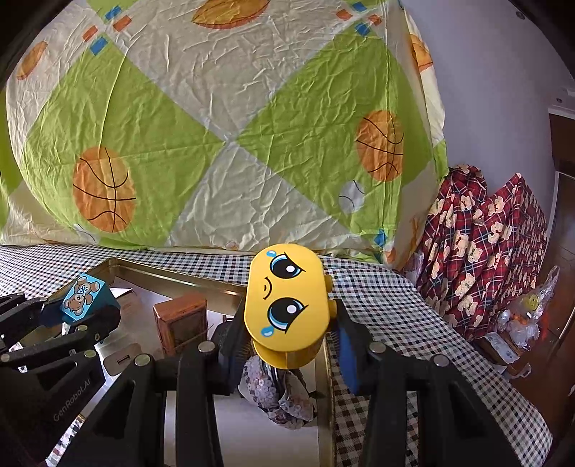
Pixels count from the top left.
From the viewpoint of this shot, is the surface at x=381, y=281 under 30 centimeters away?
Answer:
No
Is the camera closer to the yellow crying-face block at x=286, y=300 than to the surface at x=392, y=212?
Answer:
Yes
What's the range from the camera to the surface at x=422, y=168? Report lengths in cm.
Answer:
49 centimeters
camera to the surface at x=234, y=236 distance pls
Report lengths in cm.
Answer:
40 centimeters
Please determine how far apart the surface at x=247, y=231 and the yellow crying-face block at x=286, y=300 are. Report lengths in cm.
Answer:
31 centimeters
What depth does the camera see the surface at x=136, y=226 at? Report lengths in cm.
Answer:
33 centimeters
